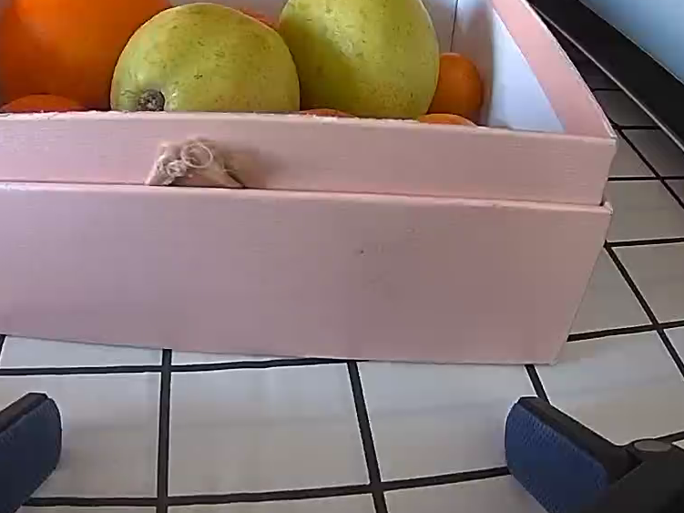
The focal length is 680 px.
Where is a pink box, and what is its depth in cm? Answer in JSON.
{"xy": [377, 240], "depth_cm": 14.9}
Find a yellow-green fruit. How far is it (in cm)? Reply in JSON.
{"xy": [357, 30], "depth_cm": 21.6}
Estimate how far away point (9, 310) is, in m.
0.17
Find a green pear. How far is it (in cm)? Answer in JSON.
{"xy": [200, 55], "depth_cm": 18.9}
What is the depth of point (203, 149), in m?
0.14
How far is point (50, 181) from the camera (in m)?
0.15
